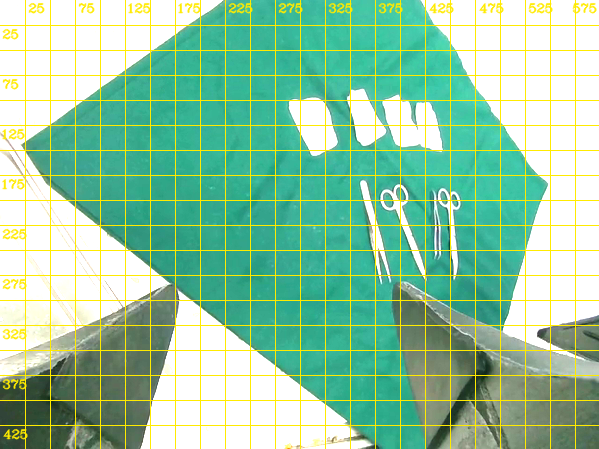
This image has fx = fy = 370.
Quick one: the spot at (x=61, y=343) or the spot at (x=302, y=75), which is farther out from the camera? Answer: spot at (x=302, y=75)
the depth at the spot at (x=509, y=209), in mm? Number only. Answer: 647
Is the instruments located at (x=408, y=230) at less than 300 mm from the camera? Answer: no
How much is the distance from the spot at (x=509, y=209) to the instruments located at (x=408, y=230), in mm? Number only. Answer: 271
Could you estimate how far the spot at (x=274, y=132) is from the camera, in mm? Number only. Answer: 414
